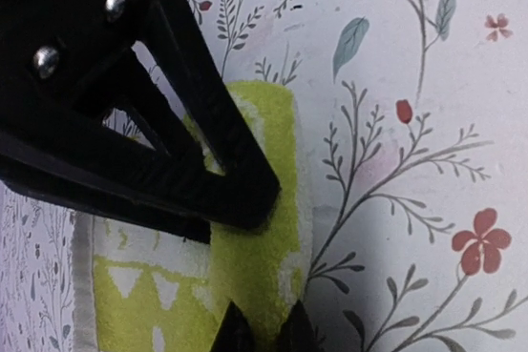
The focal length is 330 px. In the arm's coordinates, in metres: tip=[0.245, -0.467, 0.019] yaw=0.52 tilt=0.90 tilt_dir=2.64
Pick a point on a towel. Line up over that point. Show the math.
Towel: at (154, 291)
Where the gripper would land: (289, 304)
Offset right in the image ≈ -0.058 m
Offset up in the image ≈ 0.000 m
Image right, in the arm's axes = (cos(yaw), sin(yaw)) = (cos(0.52), sin(0.52)) = (0.868, 0.497)
Image up, in the arm's axes = (-sin(yaw), cos(yaw)) = (-0.497, 0.868)
Move = offset right × image right + offset up × image up = -0.058 × (0.868, 0.497) + 0.000 × (-0.497, 0.868) = (-0.050, -0.029) m
Goal = tip + move = (0.245, -0.467) + (-0.050, -0.029) = (0.195, -0.496) m
Length of the move = √((-0.050)² + (-0.029)²) = 0.058 m
Lined up to begin with (within 0.02 m)? 0.058 ≥ 0.02, so no
